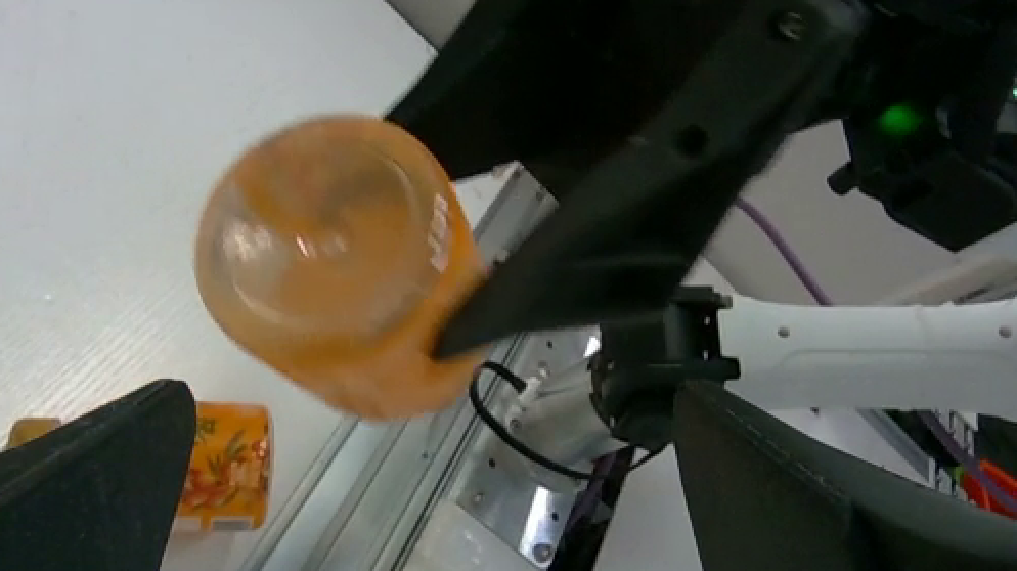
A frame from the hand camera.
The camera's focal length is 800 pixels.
In reality, the bottle is 65 millimetres wide.
